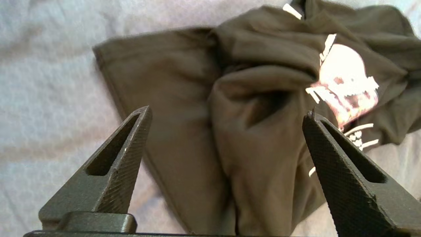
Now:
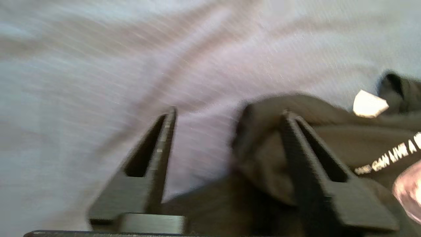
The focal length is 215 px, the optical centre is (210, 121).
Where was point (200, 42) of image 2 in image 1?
out of view
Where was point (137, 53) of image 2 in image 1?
out of view
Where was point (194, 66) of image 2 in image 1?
out of view
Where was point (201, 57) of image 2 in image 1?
out of view
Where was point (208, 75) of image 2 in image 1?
out of view
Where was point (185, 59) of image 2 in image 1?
out of view
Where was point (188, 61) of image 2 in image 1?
out of view
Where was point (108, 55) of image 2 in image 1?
out of view
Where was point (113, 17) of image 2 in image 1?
out of view
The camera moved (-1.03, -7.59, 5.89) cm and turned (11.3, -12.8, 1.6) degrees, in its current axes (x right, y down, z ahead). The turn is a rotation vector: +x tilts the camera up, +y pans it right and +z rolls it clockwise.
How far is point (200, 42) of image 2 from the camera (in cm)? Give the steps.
Same point in image 1: out of view, so can't triangulate
Depth ≈ 19.0 cm
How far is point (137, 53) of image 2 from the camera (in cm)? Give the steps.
Same point in image 1: out of view, so can't triangulate
Depth ≈ 17.4 cm
